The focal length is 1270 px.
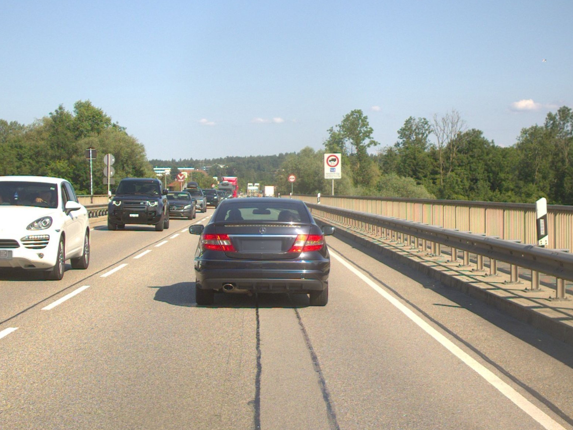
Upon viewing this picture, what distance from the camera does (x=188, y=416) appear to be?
8.23 meters

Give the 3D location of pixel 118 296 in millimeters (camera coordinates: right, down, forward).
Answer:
(-2240, 1078, 16849)

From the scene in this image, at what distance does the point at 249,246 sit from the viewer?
14.4m

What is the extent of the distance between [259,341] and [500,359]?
2.47 m

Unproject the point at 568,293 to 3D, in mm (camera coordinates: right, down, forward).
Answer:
(3342, 916, 15066)

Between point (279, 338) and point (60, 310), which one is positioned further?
point (60, 310)

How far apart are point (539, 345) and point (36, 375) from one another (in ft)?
16.2

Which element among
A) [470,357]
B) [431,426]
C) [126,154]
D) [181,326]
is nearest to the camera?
[431,426]

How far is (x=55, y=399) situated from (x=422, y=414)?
2577 millimetres

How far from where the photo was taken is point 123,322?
13.7 metres

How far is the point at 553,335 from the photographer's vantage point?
12.9 meters

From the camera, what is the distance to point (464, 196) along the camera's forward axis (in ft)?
99.2

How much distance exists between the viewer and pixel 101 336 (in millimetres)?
12421

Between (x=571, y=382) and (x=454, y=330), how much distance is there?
11.8 ft

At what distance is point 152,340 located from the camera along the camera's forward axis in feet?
40.1

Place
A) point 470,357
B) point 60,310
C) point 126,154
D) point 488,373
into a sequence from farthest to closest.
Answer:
point 126,154
point 60,310
point 470,357
point 488,373

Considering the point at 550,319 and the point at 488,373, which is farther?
the point at 550,319

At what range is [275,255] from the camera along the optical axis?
48.6 ft

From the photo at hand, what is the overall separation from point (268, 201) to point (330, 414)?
6.62 metres

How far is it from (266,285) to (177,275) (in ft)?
20.6

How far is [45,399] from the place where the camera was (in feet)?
29.0

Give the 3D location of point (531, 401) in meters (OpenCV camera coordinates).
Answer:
(1.73, 1.31, 8.98)

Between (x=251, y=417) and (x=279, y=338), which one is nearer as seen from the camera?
(x=251, y=417)
